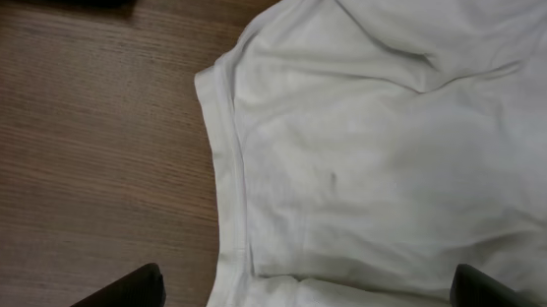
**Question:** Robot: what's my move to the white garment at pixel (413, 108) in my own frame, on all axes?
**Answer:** Right: 7.7 cm, up: 0.8 cm and forward: 16.0 cm

